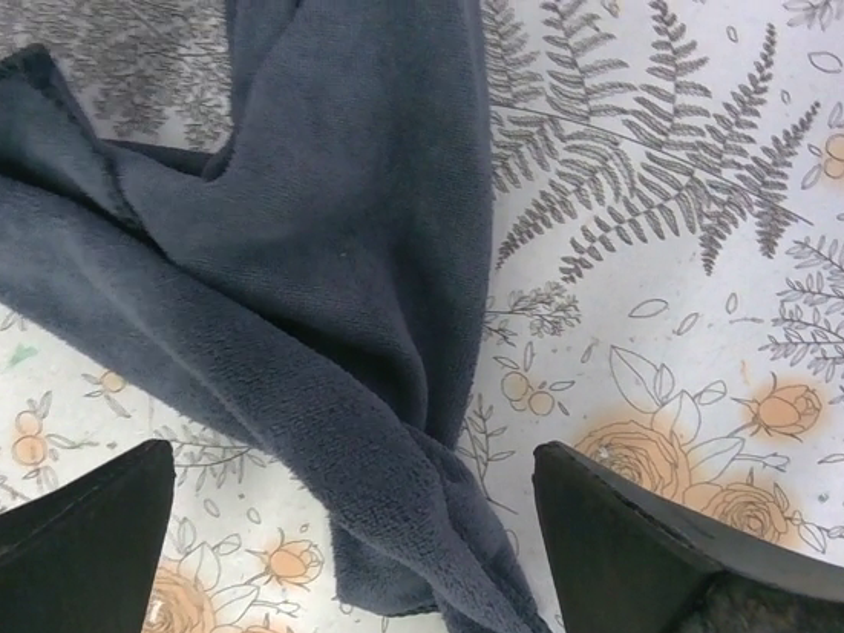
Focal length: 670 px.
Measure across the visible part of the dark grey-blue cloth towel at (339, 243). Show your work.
Real size ≈ 14.7 cm
Endpoints: (211, 424), (482, 43)
Apparent size = √((482 − 211)² + (424 − 43)²) = 468 px
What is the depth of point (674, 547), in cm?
8.5
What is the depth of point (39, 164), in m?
0.191
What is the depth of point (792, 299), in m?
0.211
